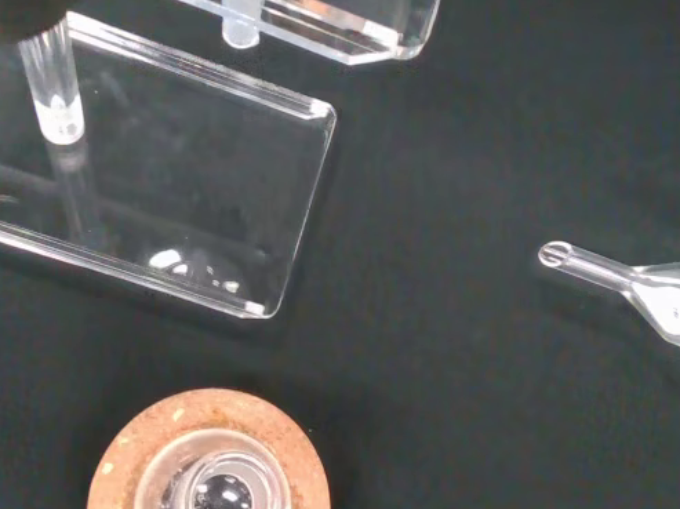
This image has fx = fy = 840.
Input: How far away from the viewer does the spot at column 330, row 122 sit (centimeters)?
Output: About 34.8 centimeters.
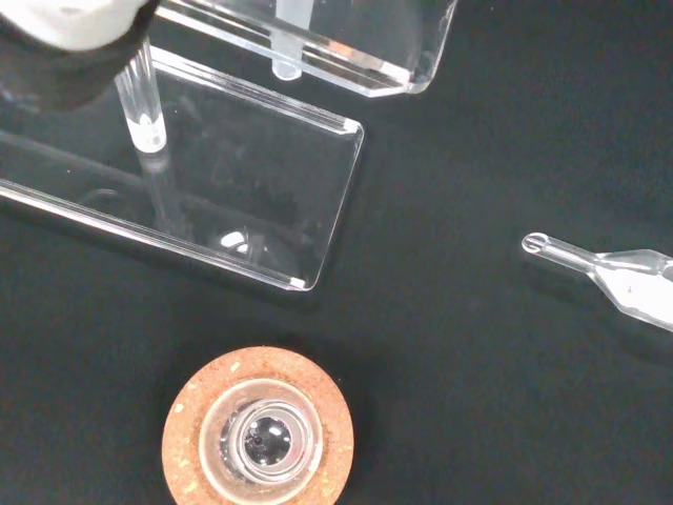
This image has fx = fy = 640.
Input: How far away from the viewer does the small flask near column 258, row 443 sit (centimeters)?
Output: About 25.5 centimeters.
